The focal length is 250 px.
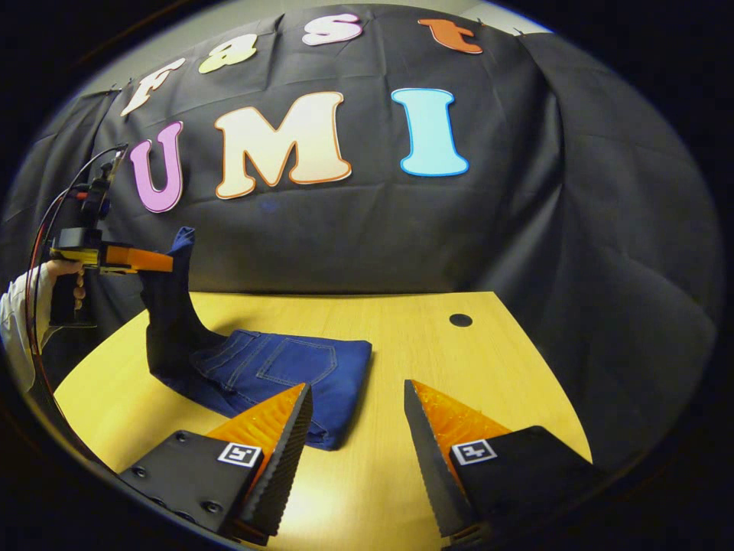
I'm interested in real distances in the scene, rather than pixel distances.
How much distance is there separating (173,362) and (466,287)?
734mm

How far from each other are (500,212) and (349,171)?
405 millimetres

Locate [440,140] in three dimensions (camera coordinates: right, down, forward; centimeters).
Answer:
(18.0, -37.1, 49.0)

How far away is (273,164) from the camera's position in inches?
21.03

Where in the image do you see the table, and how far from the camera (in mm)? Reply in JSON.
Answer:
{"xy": [482, 367], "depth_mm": 373}

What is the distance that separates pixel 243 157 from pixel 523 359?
0.837 m

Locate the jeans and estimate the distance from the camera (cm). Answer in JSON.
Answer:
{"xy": [284, 367], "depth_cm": 36.6}

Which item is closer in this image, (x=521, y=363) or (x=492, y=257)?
(x=521, y=363)

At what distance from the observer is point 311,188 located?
22.12 inches

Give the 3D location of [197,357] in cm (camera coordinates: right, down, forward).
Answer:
(-32.4, 17.5, 36.2)

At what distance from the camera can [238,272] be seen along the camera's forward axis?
68.5 centimetres

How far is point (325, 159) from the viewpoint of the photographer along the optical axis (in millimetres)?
531

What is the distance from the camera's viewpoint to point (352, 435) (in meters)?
0.271

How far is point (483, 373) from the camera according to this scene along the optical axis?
358 millimetres

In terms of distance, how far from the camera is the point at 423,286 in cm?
65.8

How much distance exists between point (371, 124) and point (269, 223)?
1.296ft

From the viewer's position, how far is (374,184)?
552 millimetres

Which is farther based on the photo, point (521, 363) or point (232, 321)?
point (232, 321)
